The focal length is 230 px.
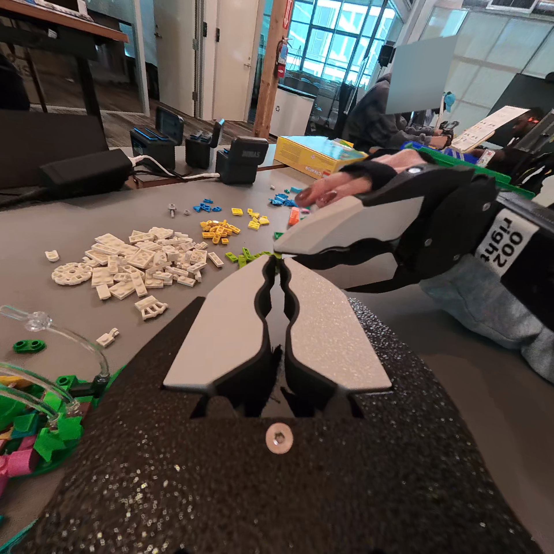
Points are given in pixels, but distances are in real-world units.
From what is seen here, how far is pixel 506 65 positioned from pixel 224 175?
7072 mm

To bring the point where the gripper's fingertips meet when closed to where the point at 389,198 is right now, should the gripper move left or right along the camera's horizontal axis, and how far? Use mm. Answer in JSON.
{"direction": "right", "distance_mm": 63}

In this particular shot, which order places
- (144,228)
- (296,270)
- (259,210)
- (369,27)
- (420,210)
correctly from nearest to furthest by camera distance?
(296,270), (420,210), (144,228), (259,210), (369,27)

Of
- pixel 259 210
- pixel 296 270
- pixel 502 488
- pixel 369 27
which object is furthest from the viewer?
pixel 369 27

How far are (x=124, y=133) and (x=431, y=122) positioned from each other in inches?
145.60

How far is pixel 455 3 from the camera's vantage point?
14.407 feet

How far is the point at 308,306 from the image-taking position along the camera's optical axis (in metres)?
0.091

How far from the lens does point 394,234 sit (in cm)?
14.8

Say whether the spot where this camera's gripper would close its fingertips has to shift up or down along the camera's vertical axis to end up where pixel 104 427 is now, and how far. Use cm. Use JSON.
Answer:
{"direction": "down", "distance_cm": 4.5}

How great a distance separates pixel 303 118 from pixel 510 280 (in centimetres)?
499.6

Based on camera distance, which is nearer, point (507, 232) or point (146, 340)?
point (507, 232)

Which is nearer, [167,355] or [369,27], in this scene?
[167,355]

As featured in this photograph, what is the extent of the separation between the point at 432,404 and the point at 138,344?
0.192m

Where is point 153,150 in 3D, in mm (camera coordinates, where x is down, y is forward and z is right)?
(-214, 392, -207)

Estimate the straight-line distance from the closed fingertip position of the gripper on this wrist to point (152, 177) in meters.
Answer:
0.372

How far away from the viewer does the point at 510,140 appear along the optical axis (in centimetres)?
222.0

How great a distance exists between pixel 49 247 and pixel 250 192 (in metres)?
0.313

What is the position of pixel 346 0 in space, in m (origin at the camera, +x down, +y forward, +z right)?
(-5.079, 4.264, 1.278)

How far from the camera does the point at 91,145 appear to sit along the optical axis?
14.71 inches

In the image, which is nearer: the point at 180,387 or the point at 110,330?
the point at 180,387

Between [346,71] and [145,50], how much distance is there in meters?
3.662

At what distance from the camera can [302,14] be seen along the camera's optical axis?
4.627 metres

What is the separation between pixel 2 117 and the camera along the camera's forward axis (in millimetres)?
301

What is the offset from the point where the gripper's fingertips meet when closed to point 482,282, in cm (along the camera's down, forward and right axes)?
(1.6, 8.4, 20.0)

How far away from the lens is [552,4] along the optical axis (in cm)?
359.2

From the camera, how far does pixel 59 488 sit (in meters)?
0.045

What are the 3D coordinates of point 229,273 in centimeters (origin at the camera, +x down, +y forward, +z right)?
(-0.4, 26.8, -5.4)
